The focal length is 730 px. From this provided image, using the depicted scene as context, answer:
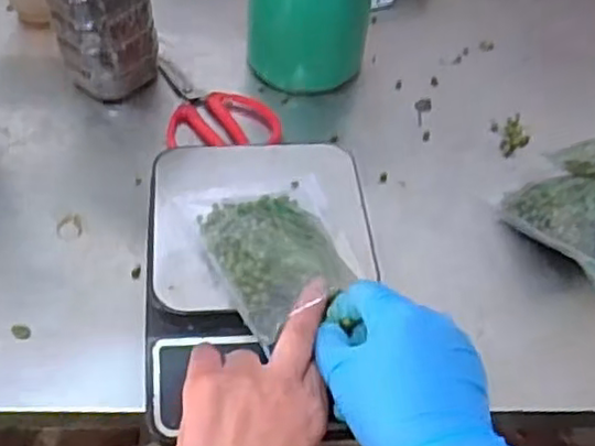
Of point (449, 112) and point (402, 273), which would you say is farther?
point (449, 112)

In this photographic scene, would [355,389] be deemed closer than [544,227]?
Yes

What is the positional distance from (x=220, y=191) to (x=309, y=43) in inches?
7.75

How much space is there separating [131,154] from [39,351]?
19.0 cm

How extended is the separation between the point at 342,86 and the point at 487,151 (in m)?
0.144

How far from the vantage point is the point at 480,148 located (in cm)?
62.9

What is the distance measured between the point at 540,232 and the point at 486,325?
0.079m

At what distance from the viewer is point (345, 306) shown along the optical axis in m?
0.415

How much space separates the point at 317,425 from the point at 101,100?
0.394 meters

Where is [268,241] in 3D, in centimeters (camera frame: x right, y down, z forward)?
(-1.9, 1.2, 45.4)

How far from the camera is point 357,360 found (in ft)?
1.224

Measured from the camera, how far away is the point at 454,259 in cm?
55.8

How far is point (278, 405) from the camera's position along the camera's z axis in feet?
1.202

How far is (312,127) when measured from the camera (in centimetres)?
63.9

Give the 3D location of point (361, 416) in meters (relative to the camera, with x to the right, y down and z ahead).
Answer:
(0.031, 0.095, 0.359)

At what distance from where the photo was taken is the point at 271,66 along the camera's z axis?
661mm

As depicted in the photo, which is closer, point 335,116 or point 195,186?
point 195,186

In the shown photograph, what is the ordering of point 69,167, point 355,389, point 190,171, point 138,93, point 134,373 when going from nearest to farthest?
point 355,389
point 134,373
point 190,171
point 69,167
point 138,93

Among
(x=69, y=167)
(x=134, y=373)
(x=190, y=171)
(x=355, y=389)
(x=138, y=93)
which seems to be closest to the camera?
(x=355, y=389)

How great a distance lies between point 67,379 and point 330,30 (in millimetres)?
363

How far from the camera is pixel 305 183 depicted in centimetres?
51.8

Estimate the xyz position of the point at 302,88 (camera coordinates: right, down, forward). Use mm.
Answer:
(4, -121, 668)

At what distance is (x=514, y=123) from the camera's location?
0.649 metres
